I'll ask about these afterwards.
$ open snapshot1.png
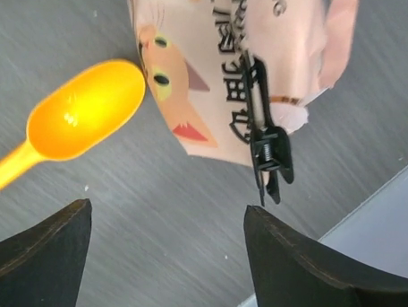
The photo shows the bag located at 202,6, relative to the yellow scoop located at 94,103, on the right.
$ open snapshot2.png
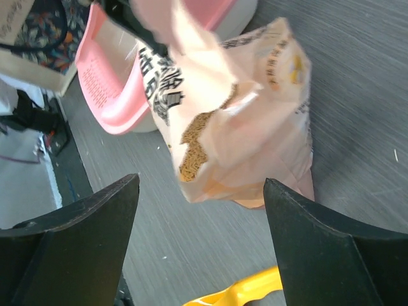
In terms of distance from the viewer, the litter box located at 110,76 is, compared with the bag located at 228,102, farther.
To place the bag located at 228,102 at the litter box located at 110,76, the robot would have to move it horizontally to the left in the image.
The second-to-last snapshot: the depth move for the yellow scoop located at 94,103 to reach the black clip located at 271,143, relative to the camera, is closer
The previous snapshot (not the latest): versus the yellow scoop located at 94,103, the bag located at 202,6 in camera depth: closer
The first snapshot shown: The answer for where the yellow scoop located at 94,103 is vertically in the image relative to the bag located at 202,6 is down.
